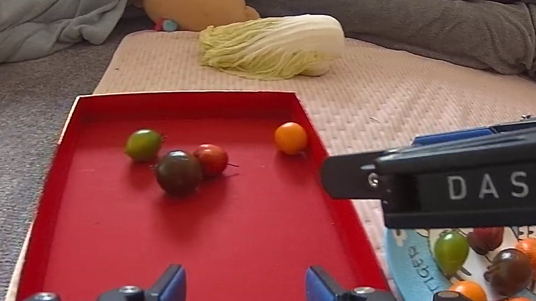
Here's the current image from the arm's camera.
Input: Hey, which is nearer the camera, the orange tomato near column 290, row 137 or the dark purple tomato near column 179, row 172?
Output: the dark purple tomato
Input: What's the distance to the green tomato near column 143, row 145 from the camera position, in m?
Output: 0.342m
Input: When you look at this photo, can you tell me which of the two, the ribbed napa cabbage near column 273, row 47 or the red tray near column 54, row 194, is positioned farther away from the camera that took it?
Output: the ribbed napa cabbage
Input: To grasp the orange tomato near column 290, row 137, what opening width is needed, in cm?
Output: 3.3cm
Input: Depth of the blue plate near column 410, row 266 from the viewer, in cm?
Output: 28.5cm
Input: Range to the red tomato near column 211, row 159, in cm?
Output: 33.2cm
